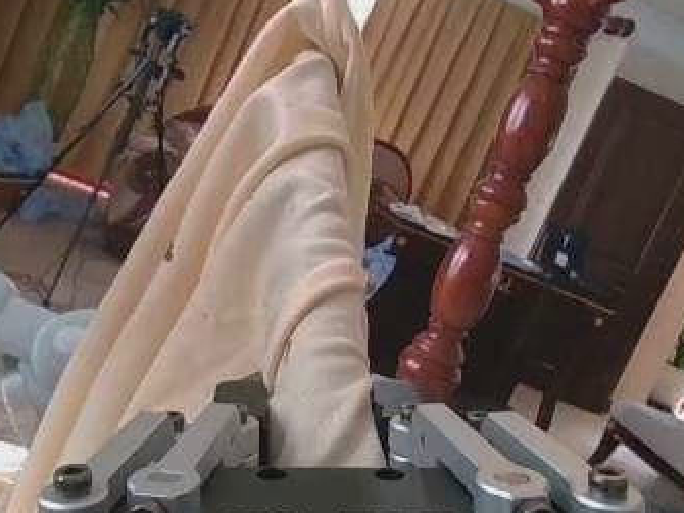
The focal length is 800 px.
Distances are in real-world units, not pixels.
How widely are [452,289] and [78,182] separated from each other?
3.720 metres

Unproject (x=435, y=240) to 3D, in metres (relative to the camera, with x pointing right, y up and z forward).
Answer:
(0.410, 0.076, 3.601)

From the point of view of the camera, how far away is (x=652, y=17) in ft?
16.387

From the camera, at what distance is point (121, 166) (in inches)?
155.38

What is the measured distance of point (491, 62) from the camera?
5496 millimetres

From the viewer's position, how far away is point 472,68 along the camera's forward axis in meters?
5.470

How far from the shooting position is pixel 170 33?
3291 mm

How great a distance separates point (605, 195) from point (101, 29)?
321.8cm

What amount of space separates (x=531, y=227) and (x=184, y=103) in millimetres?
2306

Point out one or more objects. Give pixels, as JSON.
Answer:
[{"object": "draped cloth", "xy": [243, 231]}]

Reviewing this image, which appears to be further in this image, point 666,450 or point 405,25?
point 405,25

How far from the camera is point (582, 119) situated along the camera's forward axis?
4.962 metres

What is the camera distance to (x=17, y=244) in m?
3.469

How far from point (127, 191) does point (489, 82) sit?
2758 millimetres

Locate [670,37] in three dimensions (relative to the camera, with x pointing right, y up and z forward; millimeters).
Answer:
(2037, 1366, 5074)

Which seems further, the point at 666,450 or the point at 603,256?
the point at 603,256

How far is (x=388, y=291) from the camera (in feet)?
11.926

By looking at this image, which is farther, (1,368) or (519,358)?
(519,358)
